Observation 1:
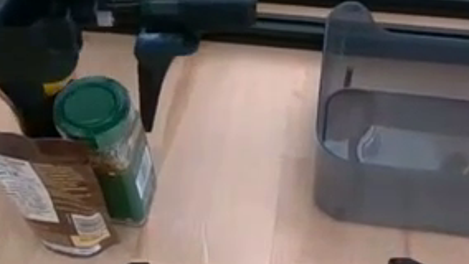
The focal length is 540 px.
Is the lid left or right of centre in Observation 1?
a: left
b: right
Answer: a
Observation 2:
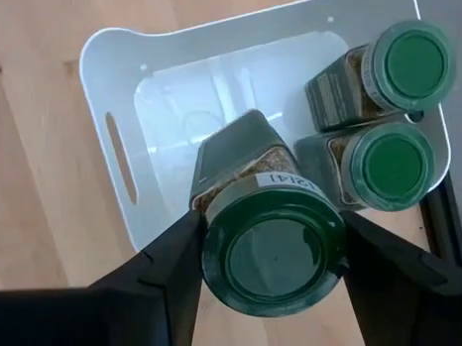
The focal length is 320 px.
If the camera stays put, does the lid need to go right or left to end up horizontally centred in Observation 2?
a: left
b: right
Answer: a
